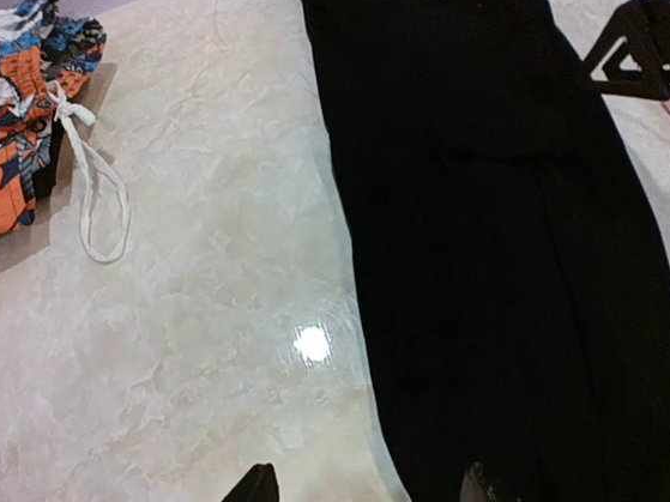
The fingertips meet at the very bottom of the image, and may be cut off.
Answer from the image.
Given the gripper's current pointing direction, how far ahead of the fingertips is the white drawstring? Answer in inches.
Estimated 7.8 in.
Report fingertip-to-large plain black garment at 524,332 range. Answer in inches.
Close to 8.1 in.
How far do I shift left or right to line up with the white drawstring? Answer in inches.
My estimate is 9.0 in to the left.
